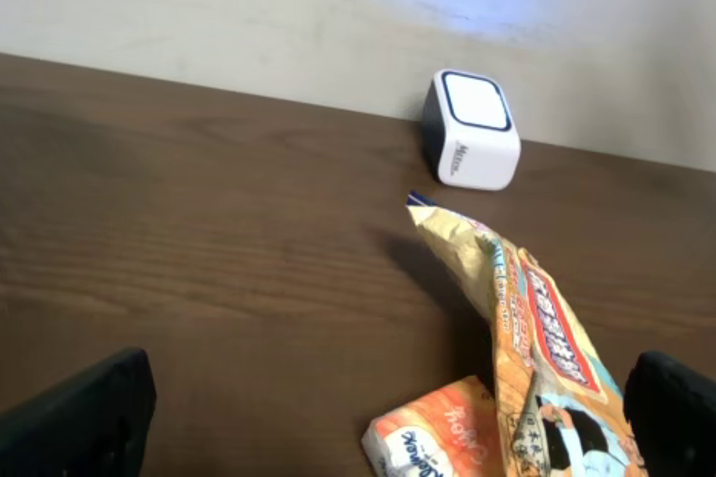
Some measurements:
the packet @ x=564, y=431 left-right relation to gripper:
Right.
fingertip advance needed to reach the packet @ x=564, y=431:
2.9 in.
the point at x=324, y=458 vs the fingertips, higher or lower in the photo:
Lower.
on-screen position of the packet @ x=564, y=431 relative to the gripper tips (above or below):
Below.
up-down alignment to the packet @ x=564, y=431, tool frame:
Down 4.1 in.
